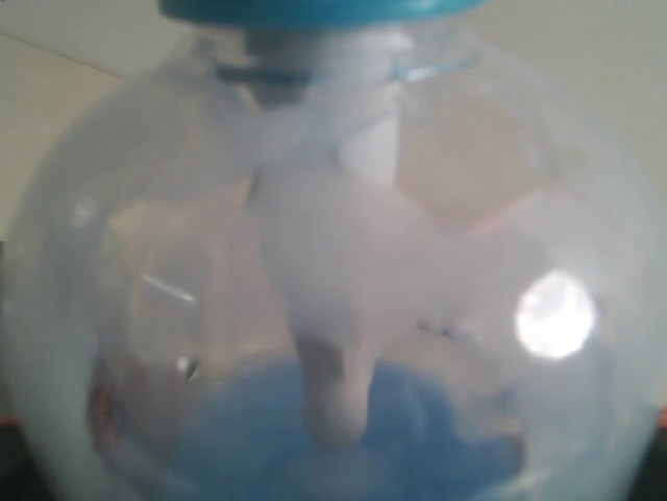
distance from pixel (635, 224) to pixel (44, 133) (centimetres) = 58
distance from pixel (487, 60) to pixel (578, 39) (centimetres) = 23
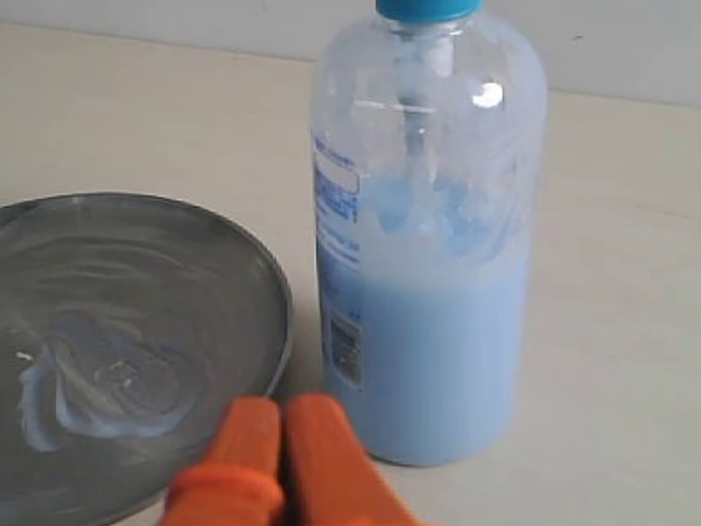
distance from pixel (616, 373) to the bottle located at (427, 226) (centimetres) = 17
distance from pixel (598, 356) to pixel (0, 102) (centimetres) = 51
